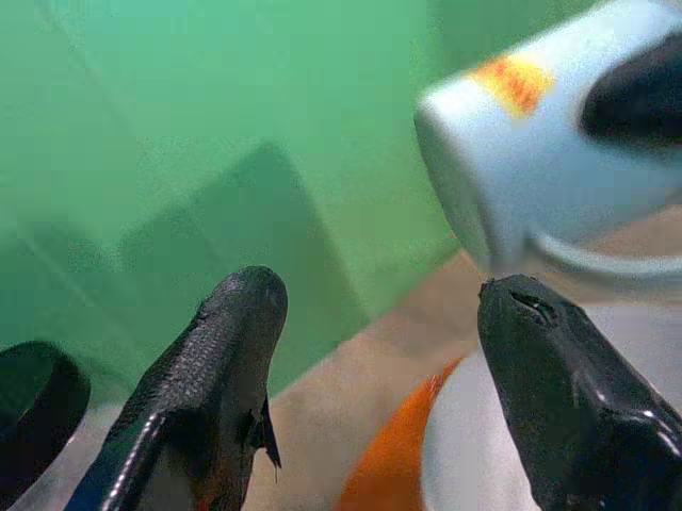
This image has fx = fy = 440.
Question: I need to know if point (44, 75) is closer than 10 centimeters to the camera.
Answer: No

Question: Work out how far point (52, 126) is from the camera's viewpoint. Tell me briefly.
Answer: Close to 23.2 centimeters.

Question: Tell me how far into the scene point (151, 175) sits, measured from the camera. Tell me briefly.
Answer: Somewhere near 26.5 centimeters.

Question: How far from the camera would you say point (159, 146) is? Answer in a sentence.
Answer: Its depth is about 26.1 centimeters.

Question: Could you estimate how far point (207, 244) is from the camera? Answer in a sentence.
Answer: It's 29.7 centimeters away.

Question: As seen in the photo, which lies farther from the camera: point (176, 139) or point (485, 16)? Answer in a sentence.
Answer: Point (485, 16) is farther.

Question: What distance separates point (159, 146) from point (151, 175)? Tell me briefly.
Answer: approx 1.8 centimeters

